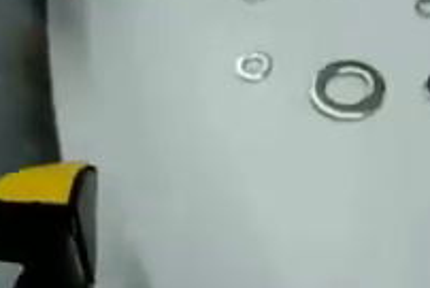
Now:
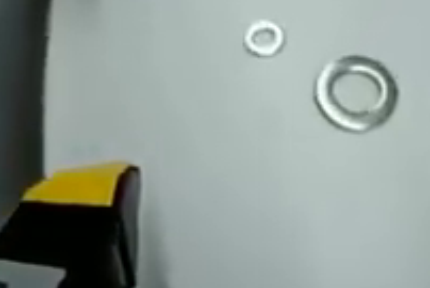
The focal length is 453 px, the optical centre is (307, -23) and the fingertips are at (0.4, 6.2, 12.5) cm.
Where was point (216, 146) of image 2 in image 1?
[227, 160]
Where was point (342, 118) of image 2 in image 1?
[338, 111]
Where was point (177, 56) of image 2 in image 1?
[176, 95]
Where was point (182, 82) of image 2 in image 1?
[184, 115]
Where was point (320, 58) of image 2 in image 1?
[307, 71]
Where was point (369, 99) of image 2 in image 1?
[359, 92]
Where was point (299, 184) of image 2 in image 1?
[312, 175]
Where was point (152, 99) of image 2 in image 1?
[159, 134]
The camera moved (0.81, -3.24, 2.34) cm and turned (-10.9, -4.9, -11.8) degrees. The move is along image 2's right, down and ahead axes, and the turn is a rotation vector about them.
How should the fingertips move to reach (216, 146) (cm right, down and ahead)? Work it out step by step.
Match in image 1: (227, 160)
Lens distortion: large, but it has little effect on this depth
Without the rotation = (227, 160) rotated by (10.9, 4.9, 11.8) degrees = (245, 50)
Shift in y = 50 - 146 = -96 px
Pixels from centre = 50 - (-23) = 73 px
Depth = (focal length × move down - pixels from centre × move ahead) / shift = (453 × (-3.24) - 73 × 2.34) / (-96) = (-1467.72 - 170.82) / (-96) = -1638.54 / (-96) = 17.1 cm
Right of the camera ≈ -3.7 cm
Down from the camera ≈ 6.8 cm
Offset = (right, down, depth) - fingertips = (-3.7, 6.8, 17.1) - (0.4, 6.2, 12.5) = (-4.1, 0.6, 4.6) cm
Would the fingertips close on that exact spot? no
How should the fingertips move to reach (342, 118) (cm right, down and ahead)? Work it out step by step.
Match in image 1: (338, 111)
Lens distortion: small
Without the rotation = (338, 111) rotated by (10.9, 4.9, 11.8) degrees = (357, 30)
Shift in y = 30 - 118 = -88 px
Pixels from centre = 30 - (-23) = 53 px
Depth = (focal length × move down - pixels from centre × move ahead) / shift = (453 × (-3.24) - 53 × 2.34) / (-88) = (-1467.72 - 124.02) / (-88) = -1591.74 / (-88) = 18.1 cm
Right of the camera ≈ 1.5 cm
Down from the camera ≈ 5.9 cm
Offset = (right, down, depth) - fingertips = (1.5, 5.9, 18.1) - (0.4, 6.2, 12.5) = (1.1, -0.3, 5.6) cm
Would the fingertips close on that exact spot? no
